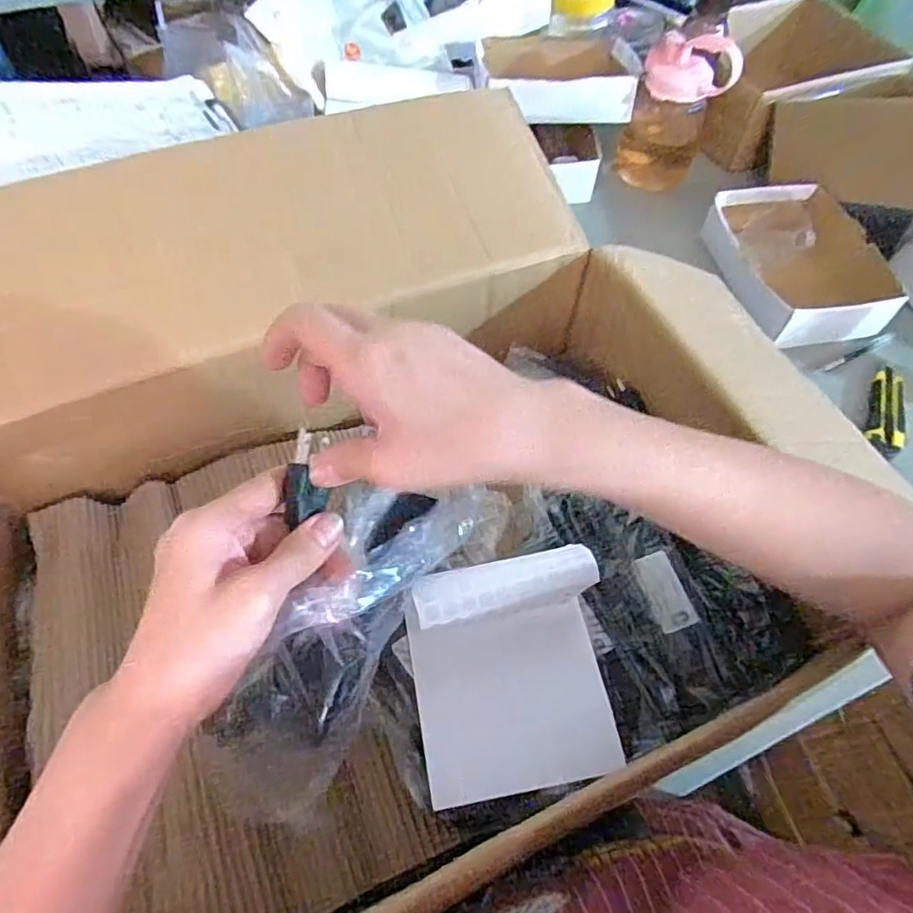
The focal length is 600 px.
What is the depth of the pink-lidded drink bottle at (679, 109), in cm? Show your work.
Opposite edges: (716, 30), (628, 185)
Real size ≈ 26.7 cm
Size in the image = √((716 - 628)² + (185 - 30)²) = 178 px
Distance from the camera = focal length × real size / size in the image = 600 × 26.7 / 178 = 90.0 cm
